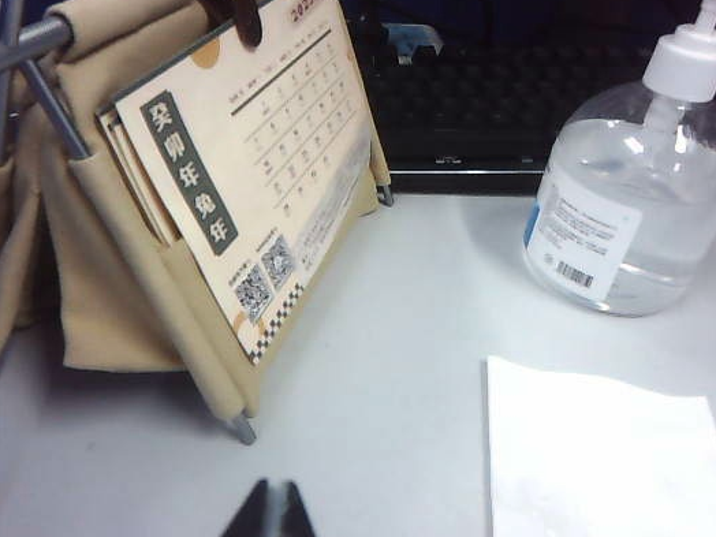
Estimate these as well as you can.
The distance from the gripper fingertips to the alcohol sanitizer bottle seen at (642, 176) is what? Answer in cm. 24.9 cm.
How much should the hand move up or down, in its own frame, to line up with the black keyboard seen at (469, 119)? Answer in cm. Down: 4.4 cm.
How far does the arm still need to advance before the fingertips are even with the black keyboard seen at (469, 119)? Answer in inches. 12.7 in.
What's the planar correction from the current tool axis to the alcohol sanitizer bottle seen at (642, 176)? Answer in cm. Right: 14.6 cm, down: 3.2 cm.
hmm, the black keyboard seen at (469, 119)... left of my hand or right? Right.
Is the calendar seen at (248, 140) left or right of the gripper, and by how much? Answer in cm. Left: 2.9 cm.
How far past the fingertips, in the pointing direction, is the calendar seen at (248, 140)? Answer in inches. 6.9 in.
